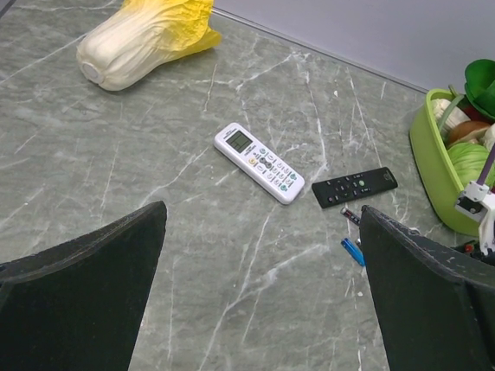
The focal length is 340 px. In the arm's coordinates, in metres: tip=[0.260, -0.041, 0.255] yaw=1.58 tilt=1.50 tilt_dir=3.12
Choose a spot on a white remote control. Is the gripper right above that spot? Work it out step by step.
White remote control: at (262, 165)
Where the gripper would land: (174, 319)
Error right in the picture ≈ 0.077 m
Error up in the picture ≈ 0.192 m
Picture right, in the arm's axes = (cos(yaw), sin(yaw)) = (cos(1.58), sin(1.58)) = (-0.009, 1.000)
Picture up, in the arm's axes = (-sin(yaw), cos(yaw)) = (-1.000, -0.009)
Move = error right × picture right + error up × picture up = 0.077 × (-0.009, 1.000) + 0.192 × (-1.000, -0.009) = (-0.193, 0.075) m
Goal = tip + move = (0.260, -0.041) + (-0.193, 0.075) = (0.067, 0.034) m
Length of the move = √((-0.193)² + 0.075²) = 0.207 m
Lined up (within 0.02 m)? 0.207 ≥ 0.02, so no
